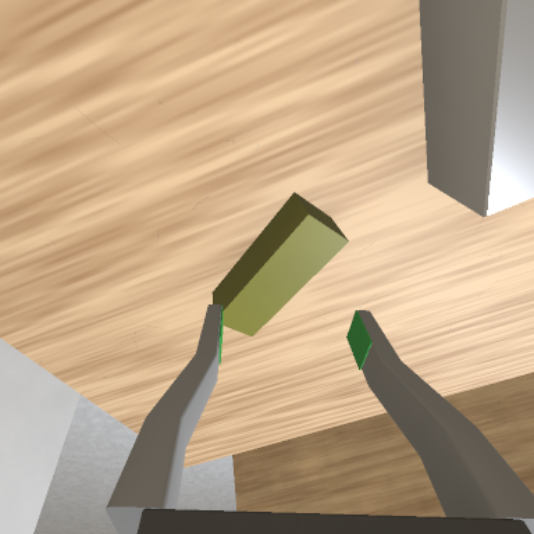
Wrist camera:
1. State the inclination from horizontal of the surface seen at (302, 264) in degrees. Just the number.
0
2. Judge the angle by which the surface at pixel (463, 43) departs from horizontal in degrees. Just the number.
90
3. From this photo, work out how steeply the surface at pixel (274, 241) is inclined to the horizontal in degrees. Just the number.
89
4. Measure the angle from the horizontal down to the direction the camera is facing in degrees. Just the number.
51
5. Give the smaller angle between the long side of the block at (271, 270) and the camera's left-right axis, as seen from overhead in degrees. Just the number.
52
